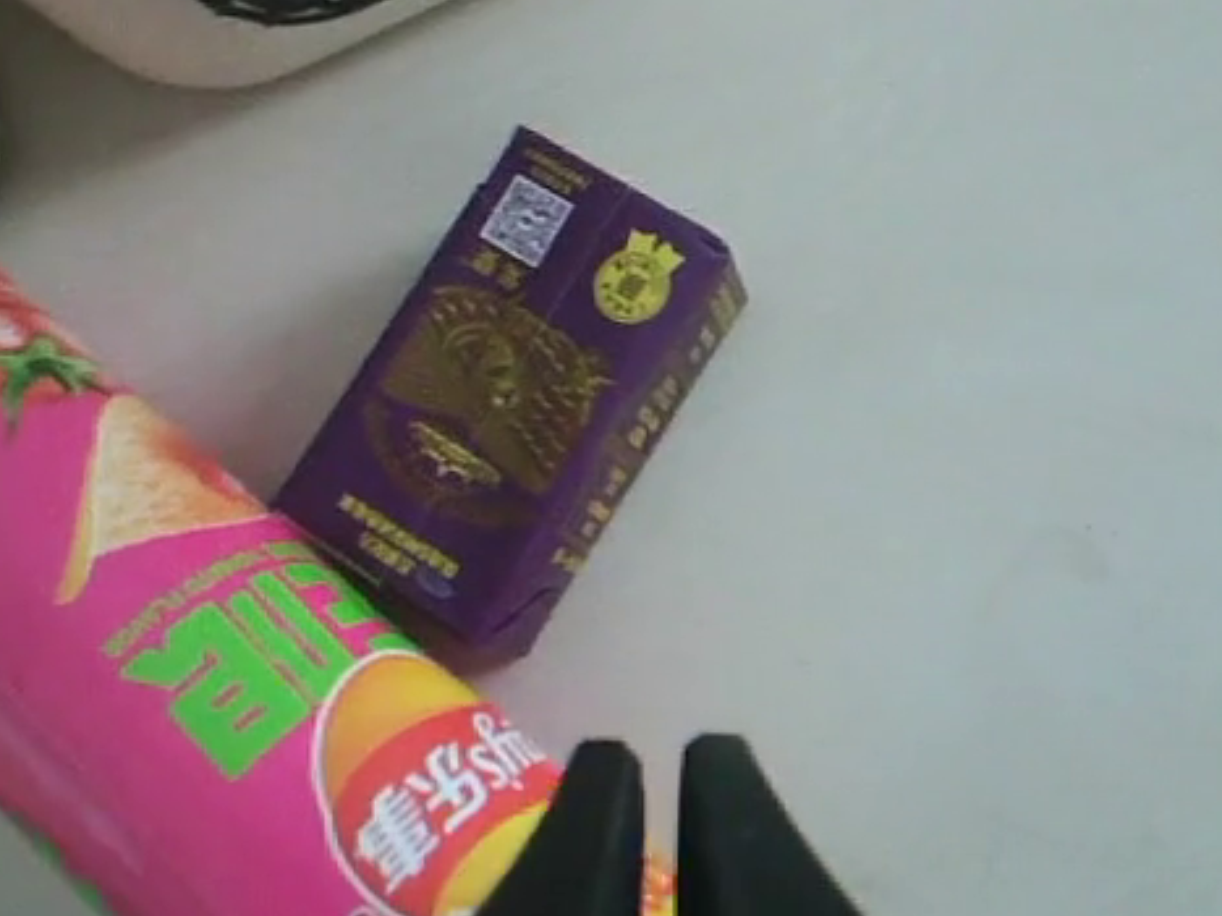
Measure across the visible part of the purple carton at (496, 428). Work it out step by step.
Real size ≈ 8.6 cm
Endpoints: (385, 599), (649, 196)
Size in the image = sqrt((649 - 385)^2 + (599 - 196)^2) = 482 px
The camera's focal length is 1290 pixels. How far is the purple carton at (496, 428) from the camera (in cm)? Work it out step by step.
Distance from the camera = focal length * real size / size in the image = 1290 * 8.6 / 482 = 23.0 cm
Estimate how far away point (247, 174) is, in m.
0.29
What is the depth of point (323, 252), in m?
0.28
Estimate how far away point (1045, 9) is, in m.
0.27
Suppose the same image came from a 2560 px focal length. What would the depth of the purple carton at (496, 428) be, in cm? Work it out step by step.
Distance from the camera = focal length * real size / size in the image = 2560 * 8.6 / 482 = 45.7 cm
